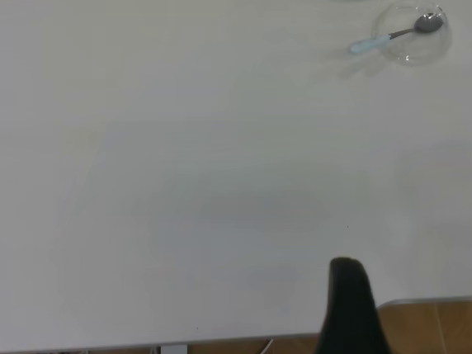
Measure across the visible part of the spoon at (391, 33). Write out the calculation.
Actual size ≈ 11.3 cm
Opposite edges: (349, 46), (442, 19)
Size in pixels = √((442 - 349)² + (46 - 19)²) = 97 px
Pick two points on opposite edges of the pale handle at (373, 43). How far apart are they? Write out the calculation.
Actual size ≈ 5.0 cm
Opposite edges: (349, 49), (390, 39)
Size in pixels = √((390 - 349)² + (49 - 39)²) = 42 px
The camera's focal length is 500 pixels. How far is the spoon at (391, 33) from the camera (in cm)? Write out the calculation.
Distance = focal length × actual size / size in pixels = 500 × 11.3 / 97 = 58.2 cm
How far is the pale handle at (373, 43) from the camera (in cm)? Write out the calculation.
Distance = focal length × actual size / size in pixels = 500 × 5.0 / 42 = 59.5 cm
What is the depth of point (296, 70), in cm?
56.9
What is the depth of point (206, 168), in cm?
51.8
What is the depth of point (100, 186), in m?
0.511
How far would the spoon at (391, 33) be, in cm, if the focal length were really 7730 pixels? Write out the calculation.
Distance = focal length × actual size / size in pixels = 7730 × 11.3 / 97 = 900.5 cm
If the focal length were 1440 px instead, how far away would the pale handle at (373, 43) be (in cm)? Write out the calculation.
Distance = focal length × actual size / size in pixels = 1440 × 5.0 / 42 = 171.4 cm
